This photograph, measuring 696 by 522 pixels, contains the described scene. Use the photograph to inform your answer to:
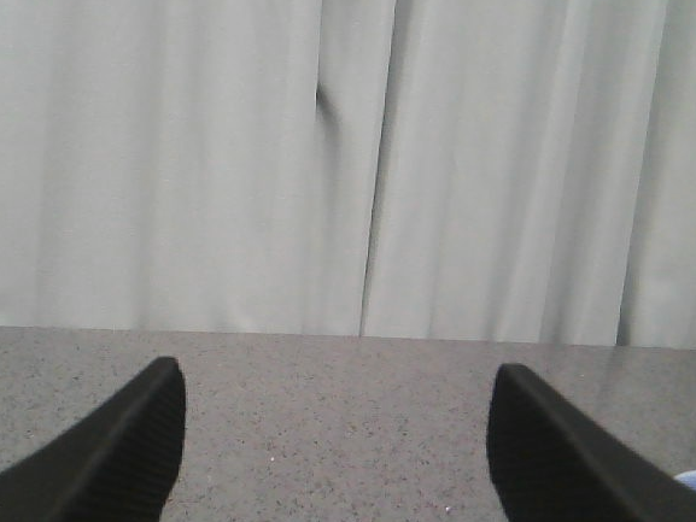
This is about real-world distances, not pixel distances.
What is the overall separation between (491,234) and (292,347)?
30.8 centimetres

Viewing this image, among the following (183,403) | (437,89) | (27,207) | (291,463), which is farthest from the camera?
(437,89)

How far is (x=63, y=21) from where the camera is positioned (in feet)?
1.747

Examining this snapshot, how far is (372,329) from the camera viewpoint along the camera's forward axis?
739 millimetres

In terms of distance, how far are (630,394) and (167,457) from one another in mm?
692

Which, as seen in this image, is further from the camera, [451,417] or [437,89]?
[437,89]

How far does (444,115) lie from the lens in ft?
2.274

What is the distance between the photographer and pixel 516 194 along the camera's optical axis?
769mm

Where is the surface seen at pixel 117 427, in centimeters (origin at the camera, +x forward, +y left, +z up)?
(8.5, 3.2, -2.3)

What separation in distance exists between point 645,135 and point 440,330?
0.378 meters

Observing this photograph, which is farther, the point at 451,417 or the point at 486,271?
the point at 486,271

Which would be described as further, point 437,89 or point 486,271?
point 486,271

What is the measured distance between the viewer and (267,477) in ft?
1.390

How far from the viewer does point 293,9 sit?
60.7 centimetres

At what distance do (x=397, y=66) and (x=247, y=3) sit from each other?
178 mm

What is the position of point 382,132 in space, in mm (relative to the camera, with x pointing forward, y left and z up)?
(686, -41, 150)

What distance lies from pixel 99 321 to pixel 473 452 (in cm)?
40.1

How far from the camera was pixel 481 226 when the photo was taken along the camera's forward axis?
777 millimetres

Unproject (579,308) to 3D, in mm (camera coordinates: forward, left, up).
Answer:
(832, -320, -64)

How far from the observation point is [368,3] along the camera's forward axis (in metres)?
0.630

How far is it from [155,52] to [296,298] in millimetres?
307

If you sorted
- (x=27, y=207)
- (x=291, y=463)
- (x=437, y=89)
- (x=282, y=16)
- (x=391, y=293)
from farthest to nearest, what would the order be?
(x=391, y=293) > (x=437, y=89) > (x=282, y=16) > (x=27, y=207) > (x=291, y=463)

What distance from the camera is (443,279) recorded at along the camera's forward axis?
0.783 m
